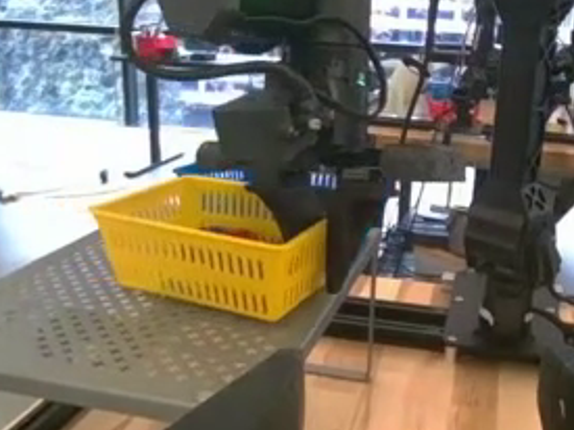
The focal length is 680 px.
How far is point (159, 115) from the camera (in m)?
4.42
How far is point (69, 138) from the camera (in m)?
4.64
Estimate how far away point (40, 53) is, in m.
4.62
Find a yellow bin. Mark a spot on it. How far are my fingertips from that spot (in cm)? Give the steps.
Where the fingertips would meet: at (432, 377), depth ≈ 11.0 cm
Yellow bin: at (247, 276), depth ≈ 41.8 cm
Ahead = object depth - fingertip depth = 41.8 - 11.0 = 30.8 cm
Right of the fingertips ≈ -8.5 cm
Down from the fingertips ≈ -0.8 cm
Distance = sqrt(ahead^2 + right^2 + down^2) = sqrt(30.8^2 + (-8.5)^2 + (-0.8)^2) = 32.0 cm
